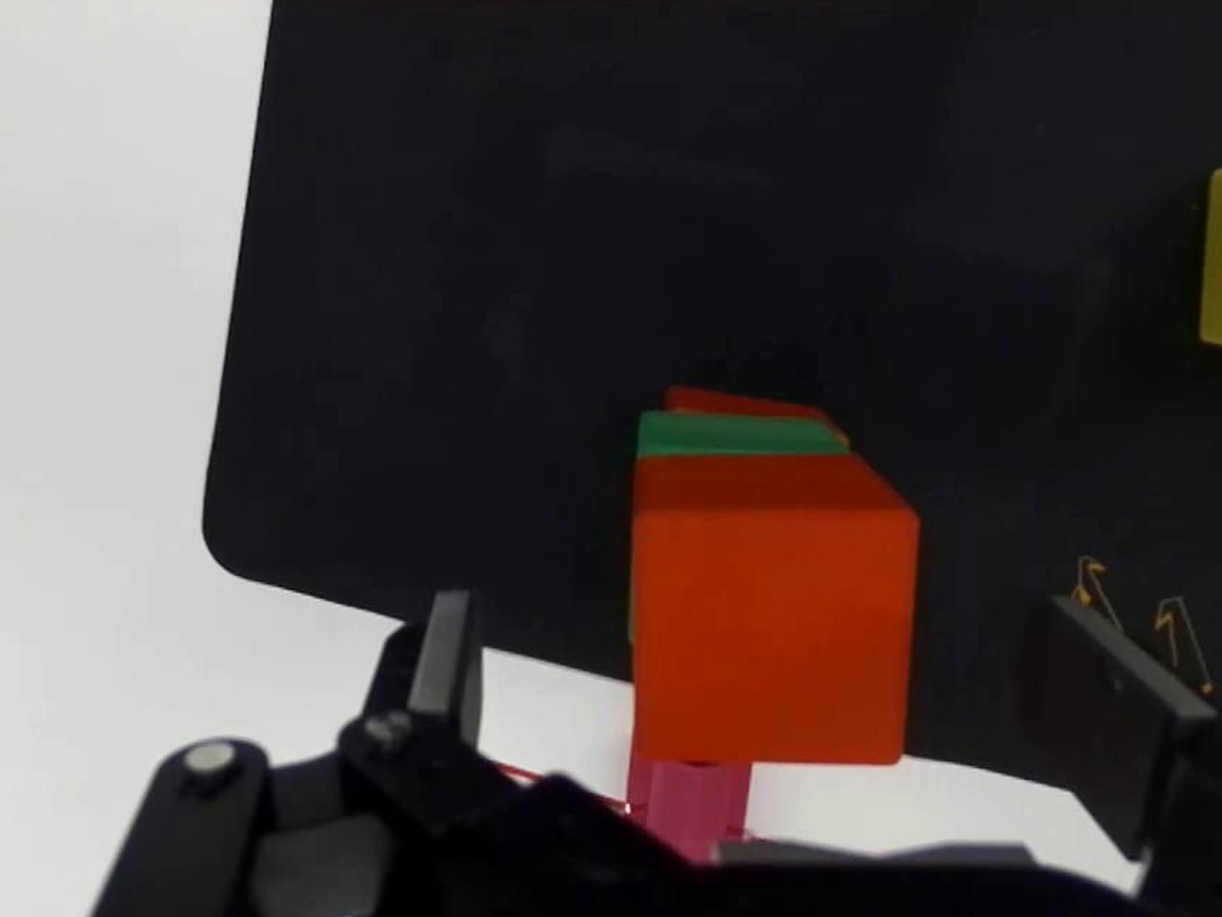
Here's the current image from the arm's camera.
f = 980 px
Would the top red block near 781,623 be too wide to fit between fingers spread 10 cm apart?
no
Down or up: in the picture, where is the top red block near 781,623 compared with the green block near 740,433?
down
